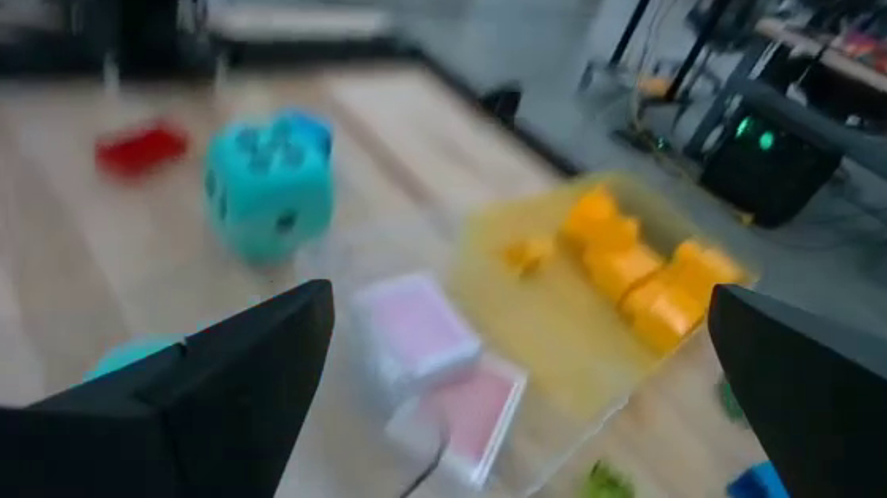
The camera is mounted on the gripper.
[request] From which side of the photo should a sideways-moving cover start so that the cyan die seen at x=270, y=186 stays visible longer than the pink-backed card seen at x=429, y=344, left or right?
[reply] right
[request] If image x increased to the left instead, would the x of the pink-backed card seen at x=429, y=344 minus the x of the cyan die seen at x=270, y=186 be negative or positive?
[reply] negative
